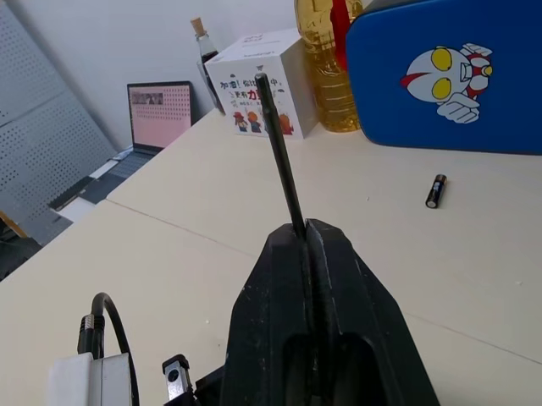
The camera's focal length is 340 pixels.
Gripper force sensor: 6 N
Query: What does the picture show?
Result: A black gripper holding a thin dark rod over a pale table with a blue case, a white box and a bottle on it.
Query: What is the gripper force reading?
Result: The gripper force reading is 6 N.
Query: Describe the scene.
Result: A black gripper holds a thin dark rod above a pale tabletop. A blue case with a cartoon figure, a white printed box, a bottle of yellow liquid and a small black battery-like cylinder are on the table. An open laptop is in the background at the left, near a grey perforated panel.
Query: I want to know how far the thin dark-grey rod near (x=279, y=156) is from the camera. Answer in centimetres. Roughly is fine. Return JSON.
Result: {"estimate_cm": 9}
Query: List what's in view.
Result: Gripper, rod, blue case, white box, bottles, small black cylinder, laptop, table, cable
